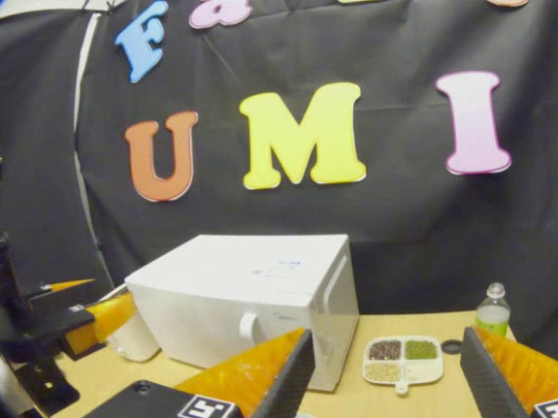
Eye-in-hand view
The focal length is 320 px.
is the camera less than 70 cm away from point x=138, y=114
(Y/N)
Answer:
N
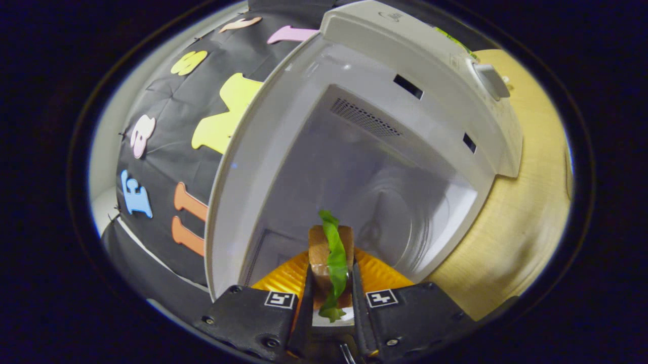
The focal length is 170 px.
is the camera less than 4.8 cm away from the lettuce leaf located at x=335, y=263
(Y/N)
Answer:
N
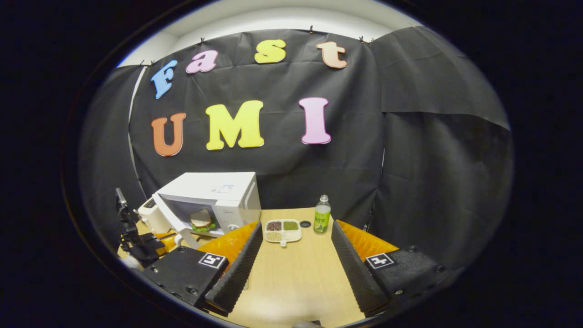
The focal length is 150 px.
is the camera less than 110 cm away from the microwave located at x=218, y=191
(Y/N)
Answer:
Y
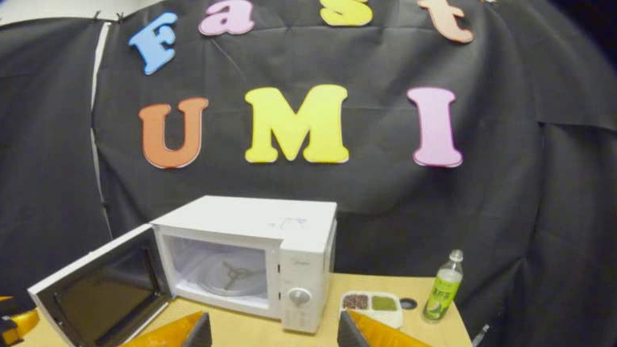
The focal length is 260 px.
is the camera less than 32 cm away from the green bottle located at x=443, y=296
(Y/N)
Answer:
N
